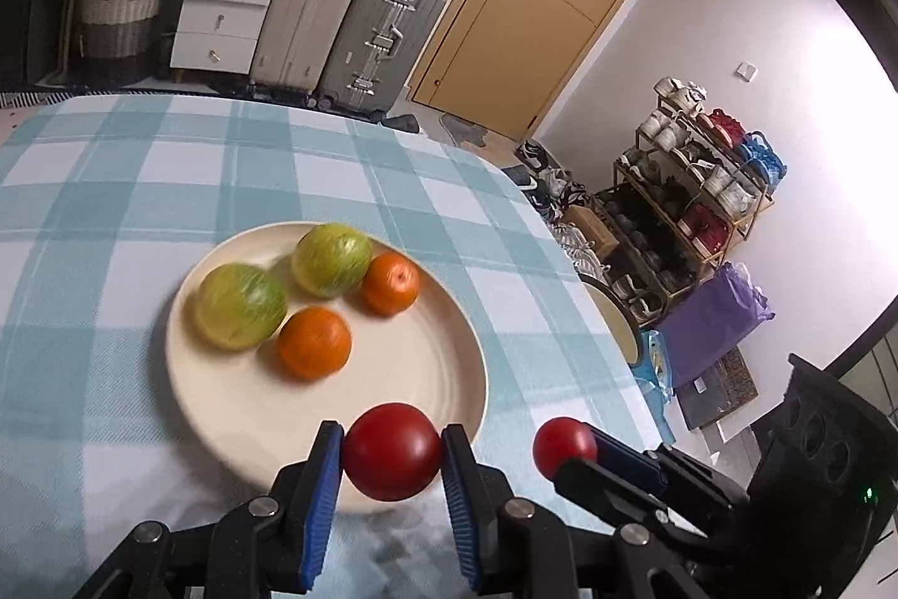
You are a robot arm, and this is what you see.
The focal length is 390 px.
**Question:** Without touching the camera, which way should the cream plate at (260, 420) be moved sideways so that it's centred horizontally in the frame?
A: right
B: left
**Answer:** A

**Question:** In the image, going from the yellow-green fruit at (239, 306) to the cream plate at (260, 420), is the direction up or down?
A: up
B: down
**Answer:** B

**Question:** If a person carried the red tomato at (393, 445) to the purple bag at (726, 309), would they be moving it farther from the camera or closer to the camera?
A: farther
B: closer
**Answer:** A

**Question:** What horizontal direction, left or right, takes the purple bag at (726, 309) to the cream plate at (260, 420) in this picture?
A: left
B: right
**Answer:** A

